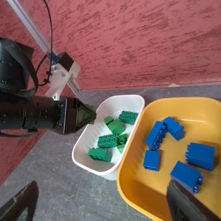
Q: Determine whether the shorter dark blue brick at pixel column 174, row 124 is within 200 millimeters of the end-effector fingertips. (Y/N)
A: N
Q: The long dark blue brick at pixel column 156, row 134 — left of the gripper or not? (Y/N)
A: N
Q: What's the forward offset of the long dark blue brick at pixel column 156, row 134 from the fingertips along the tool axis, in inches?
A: 7.9 inches
